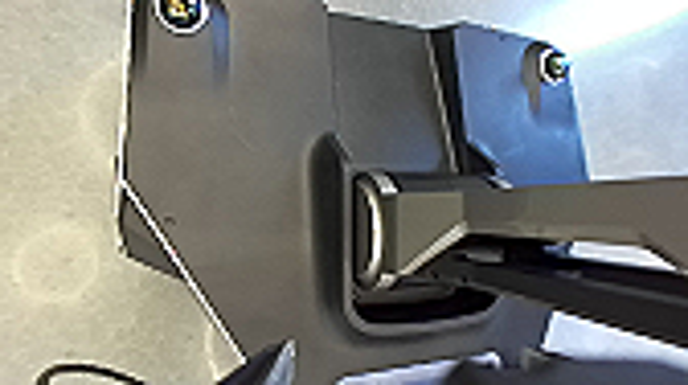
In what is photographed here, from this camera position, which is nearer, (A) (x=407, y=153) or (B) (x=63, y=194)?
(A) (x=407, y=153)

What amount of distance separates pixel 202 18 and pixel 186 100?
94 mm

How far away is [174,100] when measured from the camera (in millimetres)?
393

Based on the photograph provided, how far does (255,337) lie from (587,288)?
296 millimetres

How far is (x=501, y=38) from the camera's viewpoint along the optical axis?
0.57 metres

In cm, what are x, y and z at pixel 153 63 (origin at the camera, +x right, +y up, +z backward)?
(-20.0, 13.6, -39.0)

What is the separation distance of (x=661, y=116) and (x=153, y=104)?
4.651 ft

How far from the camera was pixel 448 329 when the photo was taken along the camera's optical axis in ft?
1.49

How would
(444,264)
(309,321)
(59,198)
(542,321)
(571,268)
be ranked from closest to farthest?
(571,268)
(444,264)
(309,321)
(542,321)
(59,198)

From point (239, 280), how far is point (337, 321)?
0.11m

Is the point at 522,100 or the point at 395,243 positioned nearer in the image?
the point at 395,243

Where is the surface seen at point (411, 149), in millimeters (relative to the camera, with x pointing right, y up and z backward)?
(95, 61, -522)

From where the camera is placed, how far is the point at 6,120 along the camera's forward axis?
23.72 inches

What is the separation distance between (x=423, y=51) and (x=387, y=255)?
0.37 m

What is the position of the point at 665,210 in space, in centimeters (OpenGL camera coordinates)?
(15.3, -0.9, -17.7)

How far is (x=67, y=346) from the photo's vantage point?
0.62 meters

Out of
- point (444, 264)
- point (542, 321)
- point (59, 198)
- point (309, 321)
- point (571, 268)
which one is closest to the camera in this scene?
point (571, 268)

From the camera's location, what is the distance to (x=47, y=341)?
61.4 centimetres

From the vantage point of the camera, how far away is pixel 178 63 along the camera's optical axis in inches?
15.69

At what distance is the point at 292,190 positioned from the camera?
413mm

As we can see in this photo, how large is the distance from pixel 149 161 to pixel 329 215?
19.2cm

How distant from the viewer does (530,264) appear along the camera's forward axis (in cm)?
27.7

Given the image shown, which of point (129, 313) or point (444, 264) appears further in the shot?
point (129, 313)
